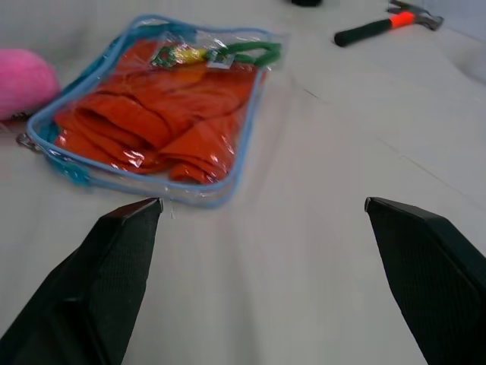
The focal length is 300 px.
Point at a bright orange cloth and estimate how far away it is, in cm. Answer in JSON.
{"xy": [149, 121], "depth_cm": 26.4}
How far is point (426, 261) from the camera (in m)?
0.070
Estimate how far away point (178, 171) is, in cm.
25.3
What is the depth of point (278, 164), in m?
0.304
